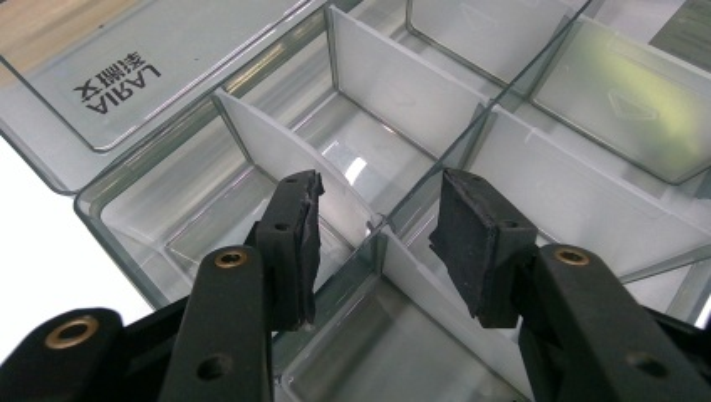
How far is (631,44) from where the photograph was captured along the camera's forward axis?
0.369 feet

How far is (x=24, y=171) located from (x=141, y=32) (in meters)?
0.08

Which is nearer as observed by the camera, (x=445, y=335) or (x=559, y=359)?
(x=559, y=359)

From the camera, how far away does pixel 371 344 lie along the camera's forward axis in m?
0.12

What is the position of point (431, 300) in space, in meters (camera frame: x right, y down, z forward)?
(0.022, 0.029, 0.106)

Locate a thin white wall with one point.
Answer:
[294,158]

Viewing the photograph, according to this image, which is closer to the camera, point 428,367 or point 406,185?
point 428,367

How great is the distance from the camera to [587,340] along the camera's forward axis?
0.04m

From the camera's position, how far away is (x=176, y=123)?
10.3cm

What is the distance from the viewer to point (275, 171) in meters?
0.14

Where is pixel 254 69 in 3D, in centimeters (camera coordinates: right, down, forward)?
(-3.3, -4.2, 11.6)

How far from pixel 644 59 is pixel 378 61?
84 mm

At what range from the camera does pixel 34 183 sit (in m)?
0.15

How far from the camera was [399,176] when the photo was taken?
0.14m

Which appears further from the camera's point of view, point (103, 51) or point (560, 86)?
point (103, 51)

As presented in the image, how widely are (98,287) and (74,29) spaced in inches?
5.41

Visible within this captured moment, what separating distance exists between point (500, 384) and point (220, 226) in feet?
0.35

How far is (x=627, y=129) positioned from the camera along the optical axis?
0.439 ft
